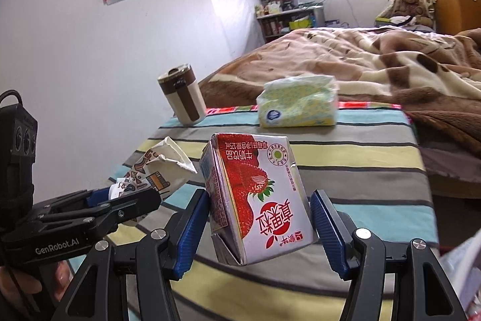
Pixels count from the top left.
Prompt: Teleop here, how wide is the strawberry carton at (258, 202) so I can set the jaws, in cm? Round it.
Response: 5 cm

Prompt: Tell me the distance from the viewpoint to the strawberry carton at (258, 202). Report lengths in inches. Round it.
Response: 4 in

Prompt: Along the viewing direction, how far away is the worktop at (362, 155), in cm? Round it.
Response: 25 cm

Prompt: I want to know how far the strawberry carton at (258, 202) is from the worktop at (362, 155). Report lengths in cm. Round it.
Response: 20 cm

